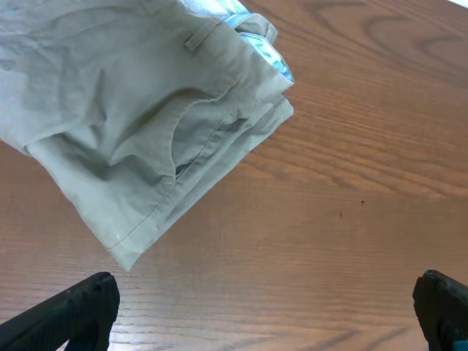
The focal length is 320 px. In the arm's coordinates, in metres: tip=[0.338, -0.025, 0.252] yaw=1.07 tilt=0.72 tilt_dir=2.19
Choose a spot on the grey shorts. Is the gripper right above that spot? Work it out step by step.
Grey shorts: pixel (123, 87)
Where the gripper would land: (177, 248)
Offset right in the image: about -0.063 m
Offset up in the image: about 0.148 m
Image right, in the arm's axes = (cos(yaw), sin(yaw)) = (cos(1.07), sin(1.07)) = (0.480, 0.877)
Image up, in the arm's axes = (-sin(yaw), cos(yaw)) = (-0.877, 0.480)
Move = offset right * image right + offset up * image up = -0.063 * (0.480, 0.877) + 0.148 * (-0.877, 0.480) = (-0.160, 0.016) m
Goal = tip + move = (0.338, -0.025) + (-0.160, 0.016) = (0.178, -0.009) m
Distance to move = sqrt((-0.160)^2 + 0.016^2) = 0.161 m
Lined up (within 0.02 m)? 0.161 >= 0.02, so no
